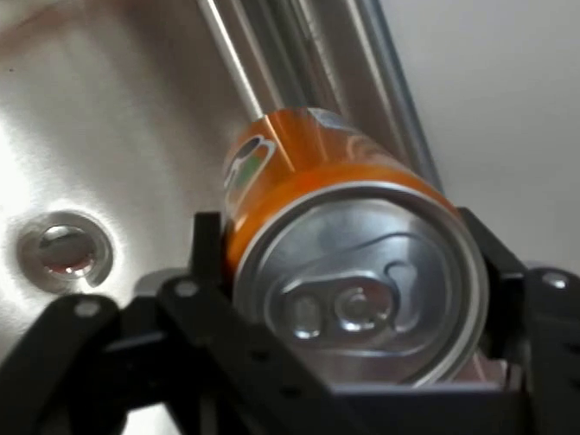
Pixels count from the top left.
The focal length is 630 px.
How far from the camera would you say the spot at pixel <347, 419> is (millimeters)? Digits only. 83
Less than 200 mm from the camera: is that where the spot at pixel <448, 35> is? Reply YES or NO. NO
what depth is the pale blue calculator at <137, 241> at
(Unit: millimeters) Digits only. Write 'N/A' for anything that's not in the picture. N/A
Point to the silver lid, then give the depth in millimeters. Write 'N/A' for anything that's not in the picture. <357, 253>, 143 mm
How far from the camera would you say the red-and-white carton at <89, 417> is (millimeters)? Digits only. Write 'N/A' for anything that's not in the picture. N/A
